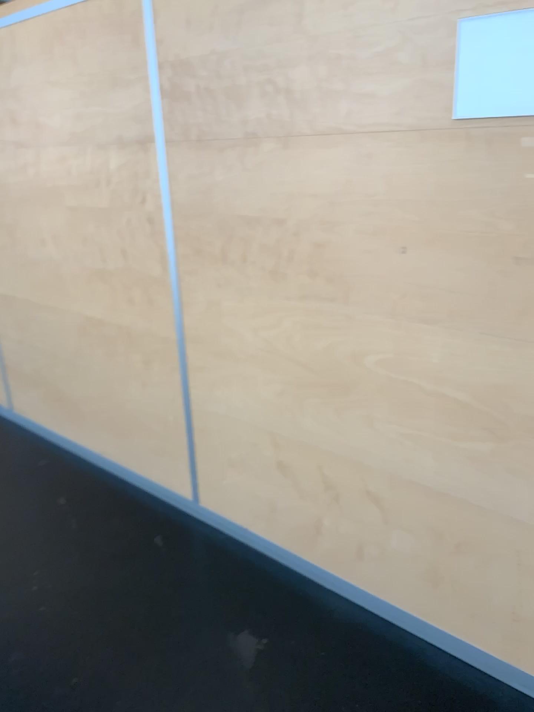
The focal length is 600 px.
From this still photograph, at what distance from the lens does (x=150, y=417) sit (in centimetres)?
255

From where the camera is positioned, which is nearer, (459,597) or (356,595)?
(459,597)

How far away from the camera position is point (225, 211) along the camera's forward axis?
1.93 metres

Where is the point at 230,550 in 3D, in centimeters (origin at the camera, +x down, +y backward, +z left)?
(81, -238, 14)

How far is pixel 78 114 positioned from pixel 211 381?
44.6 inches

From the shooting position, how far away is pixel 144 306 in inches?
92.7

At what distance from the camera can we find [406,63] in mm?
1428

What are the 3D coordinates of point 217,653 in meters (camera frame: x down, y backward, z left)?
(0.98, -1.91, 0.16)

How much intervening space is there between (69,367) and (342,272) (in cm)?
165

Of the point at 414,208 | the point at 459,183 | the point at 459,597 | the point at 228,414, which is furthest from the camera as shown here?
the point at 228,414

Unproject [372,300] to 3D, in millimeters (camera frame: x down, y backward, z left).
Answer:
(-134, -1681, -301)

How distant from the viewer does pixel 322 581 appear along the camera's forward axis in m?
2.14

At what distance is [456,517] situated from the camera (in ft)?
5.58

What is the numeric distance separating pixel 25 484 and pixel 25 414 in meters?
0.52

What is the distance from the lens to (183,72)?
6.15 feet

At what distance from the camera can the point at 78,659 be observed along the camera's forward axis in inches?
75.4

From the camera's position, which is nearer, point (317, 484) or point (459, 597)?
point (459, 597)

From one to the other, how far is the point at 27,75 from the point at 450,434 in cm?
213

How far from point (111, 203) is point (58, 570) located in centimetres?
144

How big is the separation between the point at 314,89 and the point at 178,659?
1755 mm

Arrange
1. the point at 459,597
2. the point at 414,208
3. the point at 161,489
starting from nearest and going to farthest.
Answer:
1. the point at 414,208
2. the point at 459,597
3. the point at 161,489

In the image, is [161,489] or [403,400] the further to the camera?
[161,489]

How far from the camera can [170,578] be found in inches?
88.7
